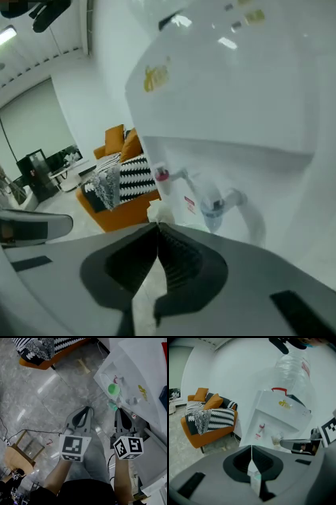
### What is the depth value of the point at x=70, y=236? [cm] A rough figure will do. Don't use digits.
Ninety-seven centimetres

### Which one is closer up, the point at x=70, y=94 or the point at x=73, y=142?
The point at x=70, y=94

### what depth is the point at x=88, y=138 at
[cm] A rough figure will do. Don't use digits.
Two hundred thirty-six centimetres

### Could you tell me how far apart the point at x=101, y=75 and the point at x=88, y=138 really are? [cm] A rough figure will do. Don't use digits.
One hundred thirty-six centimetres

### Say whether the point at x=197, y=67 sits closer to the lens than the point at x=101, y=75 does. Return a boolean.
True

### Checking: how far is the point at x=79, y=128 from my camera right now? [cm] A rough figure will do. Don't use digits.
Two hundred twenty-two centimetres

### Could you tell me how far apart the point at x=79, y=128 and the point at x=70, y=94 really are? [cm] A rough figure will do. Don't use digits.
Eighty-one centimetres

